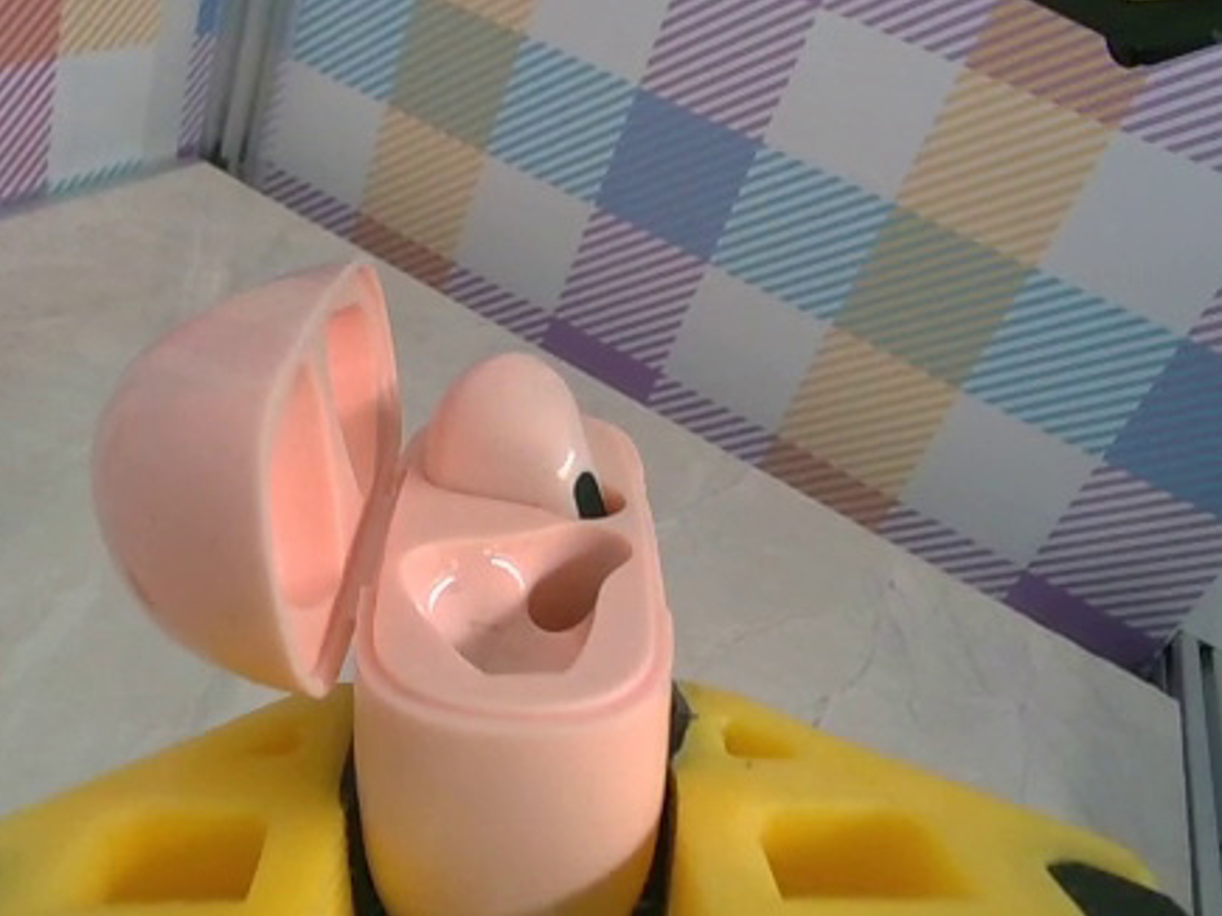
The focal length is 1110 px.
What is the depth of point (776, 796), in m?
0.07
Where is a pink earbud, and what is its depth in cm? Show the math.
Position in the image: (504, 436)
Opposite edges: (438, 411), (589, 444)
Span in the image = sqrt((589 - 438)^2 + (444 - 411)^2) = 155 px
Actual span ≈ 1.2 cm
Depth = focal length * actual span / span in the image = 1110 * 1.2 / 155 = 8.6 cm
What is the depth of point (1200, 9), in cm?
11.6
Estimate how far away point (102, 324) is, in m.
0.60
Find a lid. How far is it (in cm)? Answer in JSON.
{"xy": [248, 442], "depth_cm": 6.8}
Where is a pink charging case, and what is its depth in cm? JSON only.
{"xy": [273, 526], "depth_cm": 6.9}
